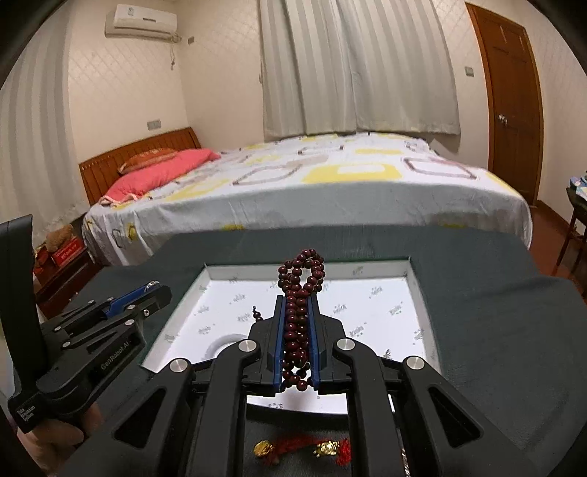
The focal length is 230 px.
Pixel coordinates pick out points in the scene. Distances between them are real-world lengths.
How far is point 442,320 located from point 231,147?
2215 millimetres

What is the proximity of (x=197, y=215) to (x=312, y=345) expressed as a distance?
2.161 ft

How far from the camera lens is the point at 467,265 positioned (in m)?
0.297

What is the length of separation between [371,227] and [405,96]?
1519 mm

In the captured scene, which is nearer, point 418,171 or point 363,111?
point 418,171

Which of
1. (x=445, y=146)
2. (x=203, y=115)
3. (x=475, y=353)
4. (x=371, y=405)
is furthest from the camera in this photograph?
(x=203, y=115)

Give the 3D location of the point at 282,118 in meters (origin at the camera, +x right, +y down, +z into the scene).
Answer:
(-0.118, -1.070, 1.671)

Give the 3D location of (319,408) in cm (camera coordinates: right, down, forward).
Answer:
(2.1, 15.2, 17.0)

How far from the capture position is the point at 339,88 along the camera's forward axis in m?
1.405

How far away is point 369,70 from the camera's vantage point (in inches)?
49.52

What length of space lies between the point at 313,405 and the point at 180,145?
2300mm

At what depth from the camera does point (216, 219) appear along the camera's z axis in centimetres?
62.3

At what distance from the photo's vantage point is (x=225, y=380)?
0.188 feet

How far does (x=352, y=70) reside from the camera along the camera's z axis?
1320 millimetres

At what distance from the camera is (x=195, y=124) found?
1921 millimetres

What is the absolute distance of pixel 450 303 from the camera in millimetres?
242

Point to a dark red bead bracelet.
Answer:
(302, 279)

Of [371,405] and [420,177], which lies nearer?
[371,405]
